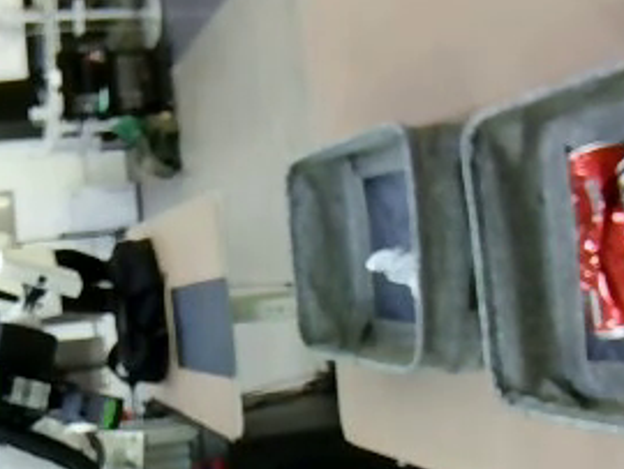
Which is farther from the spot the photo was taken from, the point at (444, 269) or the point at (310, 276)?
(a) the point at (444, 269)
(b) the point at (310, 276)

b

Is the point at (68, 84) at less than 200 cm from the camera?
(a) Yes
(b) No

b

How far away does the point at (444, 239) sit from the point where this was shot?
(a) 72.4 cm
(b) 41.8 cm
(c) 14.0 cm
(d) 24.2 cm

a

For this image, determine the depth of the point at (77, 24).
(a) 530.0 cm
(b) 293.4 cm

a

Estimate how far from the lens the point at (400, 202) is.
(a) 89.9 cm
(b) 34.7 cm
(c) 144.7 cm
(d) 55.9 cm

a

Tell me the distance from the viewpoint to the point at (361, 389).
(a) 102.3 cm
(b) 457.1 cm
(c) 216.3 cm

a

